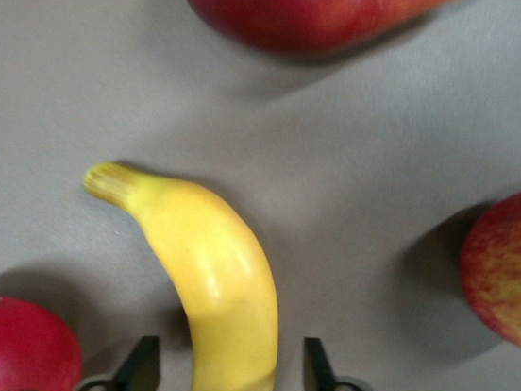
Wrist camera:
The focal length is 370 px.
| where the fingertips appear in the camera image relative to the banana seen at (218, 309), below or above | below |
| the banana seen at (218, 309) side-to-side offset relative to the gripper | left: 0.3 cm |
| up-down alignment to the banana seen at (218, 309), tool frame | up: 3.4 cm |
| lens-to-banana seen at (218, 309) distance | 13.8 cm |
